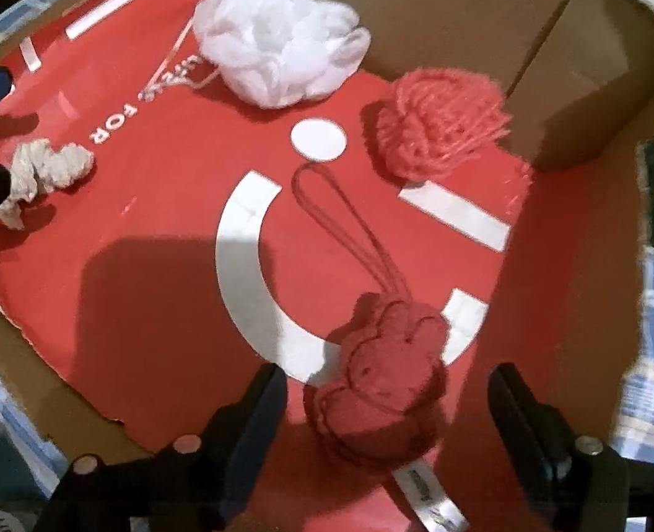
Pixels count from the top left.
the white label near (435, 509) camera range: 0.11 m.
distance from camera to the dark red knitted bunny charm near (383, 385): 0.12 m.
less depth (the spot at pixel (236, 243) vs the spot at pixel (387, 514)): The spot at pixel (387, 514).
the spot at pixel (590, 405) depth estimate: 0.10 m.
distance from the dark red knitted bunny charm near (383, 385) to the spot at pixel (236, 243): 0.09 m.
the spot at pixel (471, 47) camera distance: 0.19 m.
